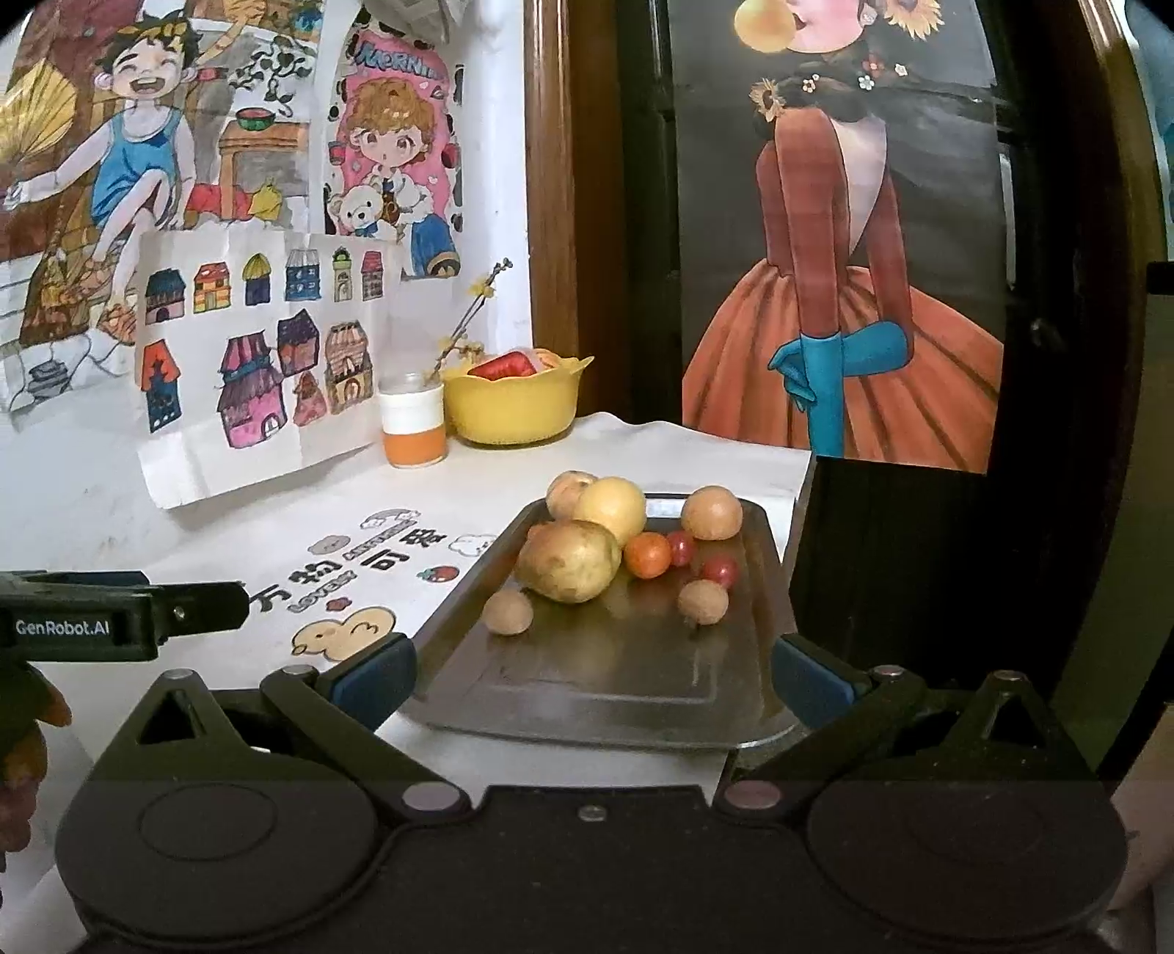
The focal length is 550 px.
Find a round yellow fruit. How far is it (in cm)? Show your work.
Location: (613, 501)
Edges: (583, 488), (644, 526)
Span in the image = sqrt((644 - 583)^2 + (526 - 488)^2) = 72 px
Real span: about 5.3 cm
Depth = focal length * real span / span in the image = 550 * 5.3 / 72 = 40.5 cm
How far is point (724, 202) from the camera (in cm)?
83.7
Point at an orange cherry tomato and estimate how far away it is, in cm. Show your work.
Location: (646, 555)
Edges: (637, 535), (658, 576)
Span in the image = sqrt((658 - 637)^2 + (576 - 535)^2) = 46 px
Real span: about 3.1 cm
Depth = focal length * real span / span in the image = 550 * 3.1 / 46 = 37.1 cm
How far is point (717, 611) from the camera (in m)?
0.301
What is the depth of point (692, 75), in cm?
75.8
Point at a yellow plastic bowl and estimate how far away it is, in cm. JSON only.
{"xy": [507, 412], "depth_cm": 66.0}
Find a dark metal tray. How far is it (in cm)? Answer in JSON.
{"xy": [609, 671], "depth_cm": 27.9}
